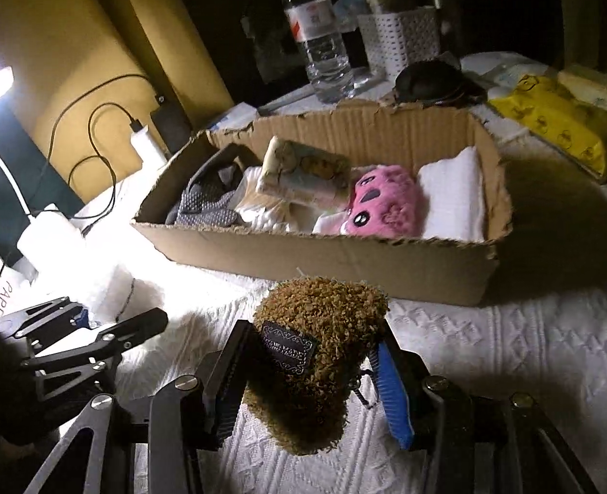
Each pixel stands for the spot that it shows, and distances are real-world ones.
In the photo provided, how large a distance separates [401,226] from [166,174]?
8.26 inches

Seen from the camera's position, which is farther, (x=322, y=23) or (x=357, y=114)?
(x=322, y=23)

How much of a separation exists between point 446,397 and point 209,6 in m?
0.528

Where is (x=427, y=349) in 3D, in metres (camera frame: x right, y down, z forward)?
(0.072, 0.059, 0.155)

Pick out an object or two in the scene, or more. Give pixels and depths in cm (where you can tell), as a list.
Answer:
- pink furry plush toy [382,201]: 18.3 cm
- white perforated plastic basket [402,37]: 32.9 cm
- folded white cloth [454,192]: 17.1 cm
- pale printed packet [309,168]: 20.4 cm
- yellow printed packet [562,124]
- clear plastic water bottle [319,37]

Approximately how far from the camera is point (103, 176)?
403mm

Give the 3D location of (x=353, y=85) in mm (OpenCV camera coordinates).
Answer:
(72, -239, 392)

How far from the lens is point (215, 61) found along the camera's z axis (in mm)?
397

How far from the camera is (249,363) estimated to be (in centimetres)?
10.2

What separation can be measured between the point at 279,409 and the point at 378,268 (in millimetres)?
86

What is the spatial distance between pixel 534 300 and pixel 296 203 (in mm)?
188

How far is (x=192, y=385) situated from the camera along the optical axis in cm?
7.4

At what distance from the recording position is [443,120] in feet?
0.626

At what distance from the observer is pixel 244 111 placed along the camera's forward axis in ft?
1.318

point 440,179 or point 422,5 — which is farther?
point 422,5

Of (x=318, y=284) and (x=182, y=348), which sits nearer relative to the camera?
(x=318, y=284)

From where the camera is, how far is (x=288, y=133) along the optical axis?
9.90 inches

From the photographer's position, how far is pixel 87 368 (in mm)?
116
